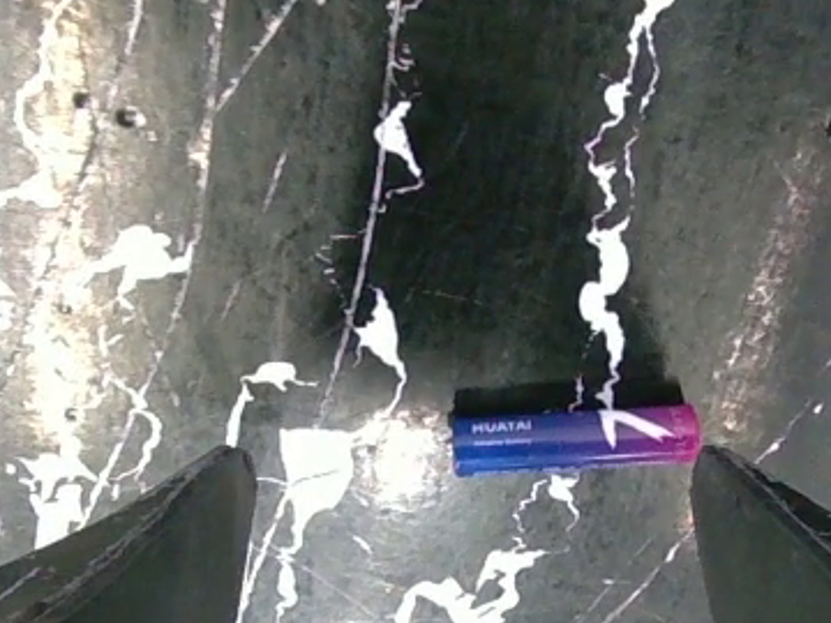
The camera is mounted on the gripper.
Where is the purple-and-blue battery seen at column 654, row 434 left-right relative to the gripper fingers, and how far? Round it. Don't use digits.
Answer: right by three centimetres
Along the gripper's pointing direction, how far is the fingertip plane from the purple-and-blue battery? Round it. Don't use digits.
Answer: one centimetre
